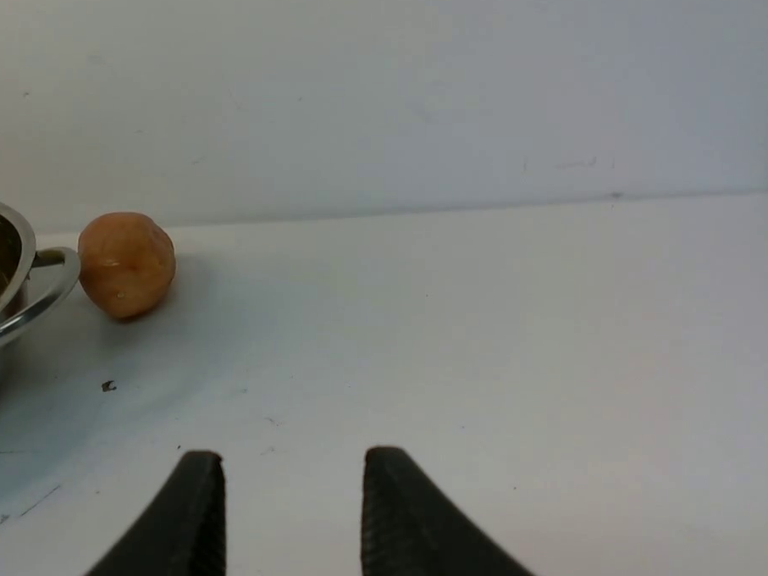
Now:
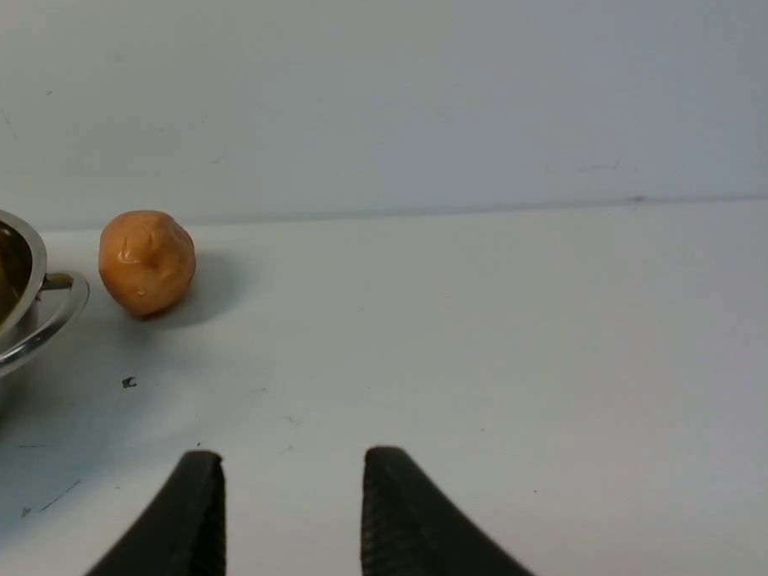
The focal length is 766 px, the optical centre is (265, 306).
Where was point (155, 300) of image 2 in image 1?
[134, 302]
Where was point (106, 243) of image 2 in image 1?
[84, 245]
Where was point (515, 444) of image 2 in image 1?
[494, 440]
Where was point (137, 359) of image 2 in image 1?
[116, 362]
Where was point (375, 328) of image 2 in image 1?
[355, 327]
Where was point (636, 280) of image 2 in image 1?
[613, 276]
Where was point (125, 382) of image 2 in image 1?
[105, 386]
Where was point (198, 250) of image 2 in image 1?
[177, 251]
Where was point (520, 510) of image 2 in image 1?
[499, 506]
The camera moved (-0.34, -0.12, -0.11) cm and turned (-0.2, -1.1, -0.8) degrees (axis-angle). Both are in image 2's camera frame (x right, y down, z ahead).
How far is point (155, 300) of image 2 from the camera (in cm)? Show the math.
Same point in image 1: (134, 302)
Lens distortion: small
Corrected for the turn = (134, 302) rotated by (0.2, 1.1, 0.8) degrees = (149, 298)
Parallax in x = 149 - 155 = -6 px, too small to triangulate
Depth ≈ 47.7 cm
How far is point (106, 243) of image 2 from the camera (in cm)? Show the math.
Same point in image 1: (84, 245)
Lens distortion: small
Corrected for the turn = (84, 245) rotated by (0.2, 1.1, 0.8) degrees = (100, 240)
Parallax in x = 100 - 106 = -6 px, too small to triangulate
Depth ≈ 47.6 cm
